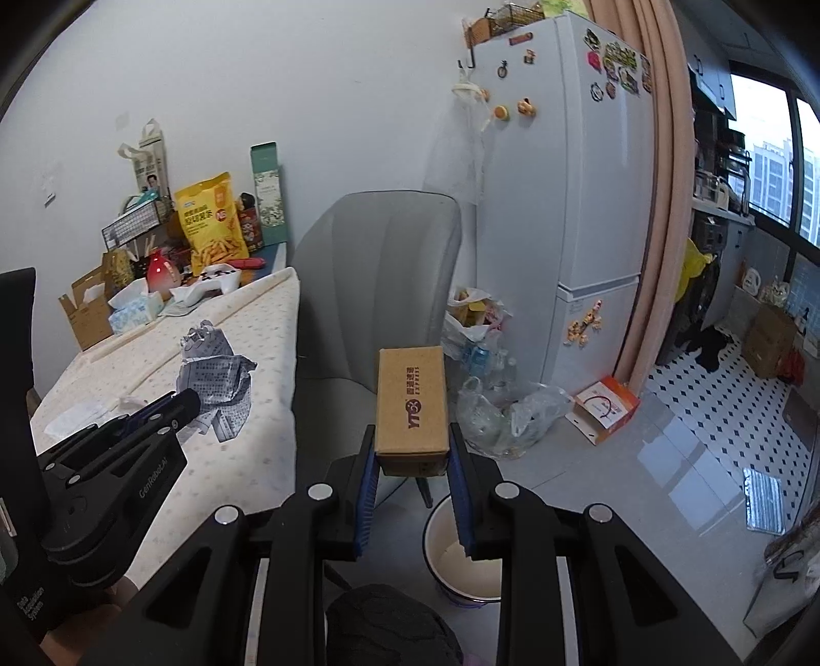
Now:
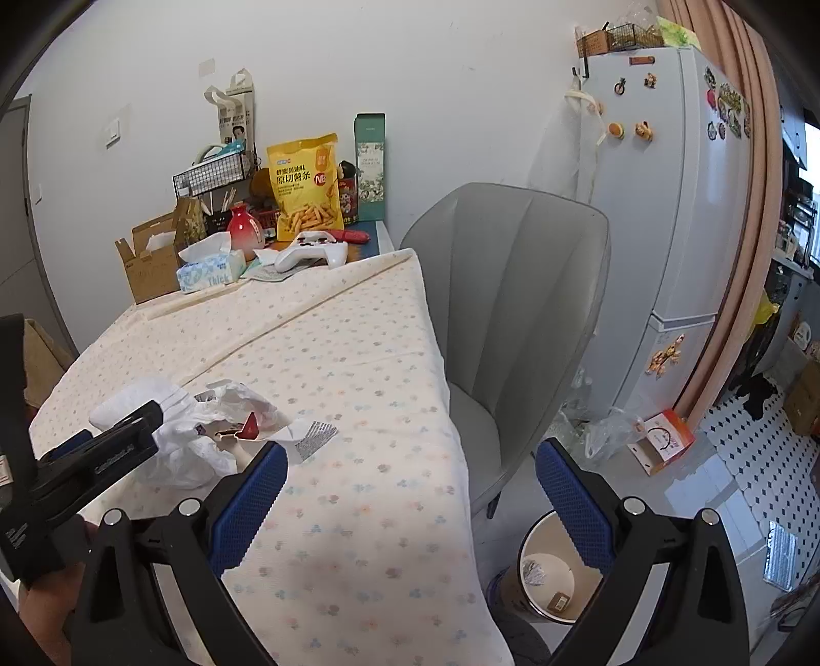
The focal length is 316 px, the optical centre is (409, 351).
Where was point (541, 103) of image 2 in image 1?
[429, 102]
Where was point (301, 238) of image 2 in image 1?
[204, 273]
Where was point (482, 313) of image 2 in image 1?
[365, 314]
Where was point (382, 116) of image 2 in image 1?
[273, 144]
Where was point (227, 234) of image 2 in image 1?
[143, 280]
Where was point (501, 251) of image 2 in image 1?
[373, 254]
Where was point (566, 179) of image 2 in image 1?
[461, 170]
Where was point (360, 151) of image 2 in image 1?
[258, 181]
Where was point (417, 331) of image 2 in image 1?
[276, 340]
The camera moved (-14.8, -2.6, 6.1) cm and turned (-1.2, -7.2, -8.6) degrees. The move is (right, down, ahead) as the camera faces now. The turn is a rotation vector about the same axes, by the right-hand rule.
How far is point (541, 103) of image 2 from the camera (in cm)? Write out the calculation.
Match in image 1: (429, 102)
Lens distortion: too large to triangulate
Depth by eye ≈ 78.0 cm
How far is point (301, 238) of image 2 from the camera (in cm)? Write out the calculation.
Match in image 1: (204, 273)
Lens distortion: too large to triangulate
Depth by eye ≈ 60.8 cm
